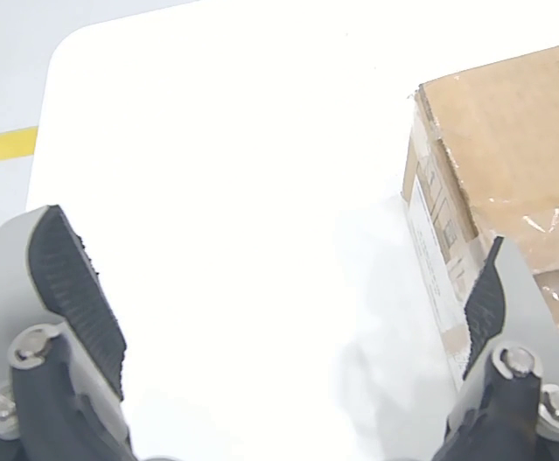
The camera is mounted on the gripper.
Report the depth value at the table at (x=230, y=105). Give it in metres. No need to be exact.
0.45 metres

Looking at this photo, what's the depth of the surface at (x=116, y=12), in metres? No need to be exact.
1.44 metres

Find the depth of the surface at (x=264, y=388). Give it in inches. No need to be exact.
14 inches

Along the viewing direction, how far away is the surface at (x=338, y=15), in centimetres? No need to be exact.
46 centimetres

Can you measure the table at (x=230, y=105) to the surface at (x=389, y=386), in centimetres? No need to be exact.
32 centimetres

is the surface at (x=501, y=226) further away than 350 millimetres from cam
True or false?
false

